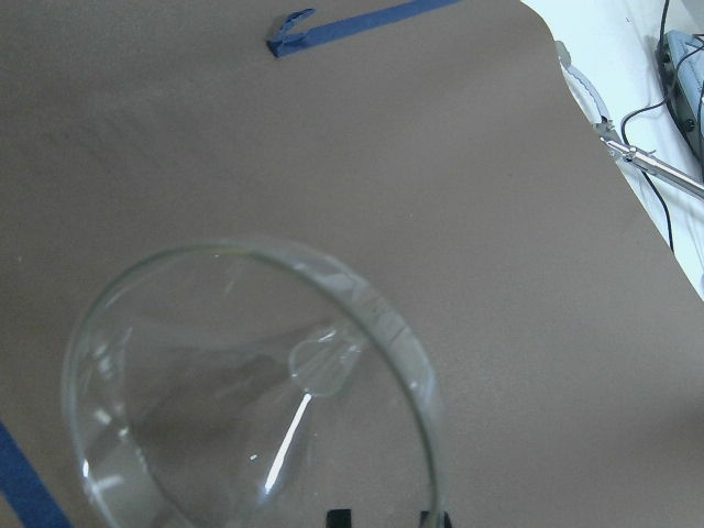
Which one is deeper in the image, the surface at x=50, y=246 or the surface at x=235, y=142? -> The surface at x=235, y=142.
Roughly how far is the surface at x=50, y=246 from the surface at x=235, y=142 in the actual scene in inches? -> Approximately 3.5 inches.
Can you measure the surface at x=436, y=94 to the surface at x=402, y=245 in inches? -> Approximately 4.2 inches.
